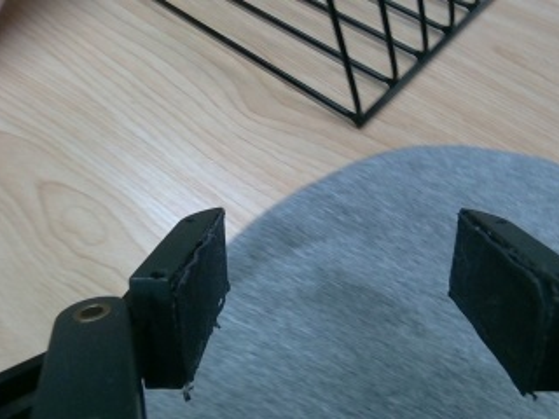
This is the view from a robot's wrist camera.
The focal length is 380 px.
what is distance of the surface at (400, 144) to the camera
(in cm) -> approx. 18.3 cm
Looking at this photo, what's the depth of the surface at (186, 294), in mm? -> approx. 74 mm
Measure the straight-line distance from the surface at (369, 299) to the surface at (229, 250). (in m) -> approx. 0.057 m
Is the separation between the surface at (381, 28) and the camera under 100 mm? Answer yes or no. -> no
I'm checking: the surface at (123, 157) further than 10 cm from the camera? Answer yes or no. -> yes
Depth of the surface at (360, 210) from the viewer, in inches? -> approx. 6.3 in
